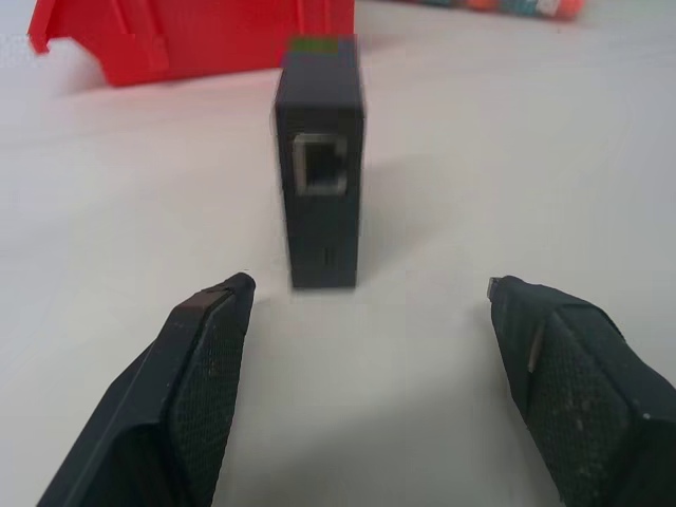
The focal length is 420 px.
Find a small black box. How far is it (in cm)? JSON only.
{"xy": [318, 102], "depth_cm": 8.4}
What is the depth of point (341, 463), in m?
0.087
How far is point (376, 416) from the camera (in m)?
0.095
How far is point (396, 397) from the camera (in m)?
0.097
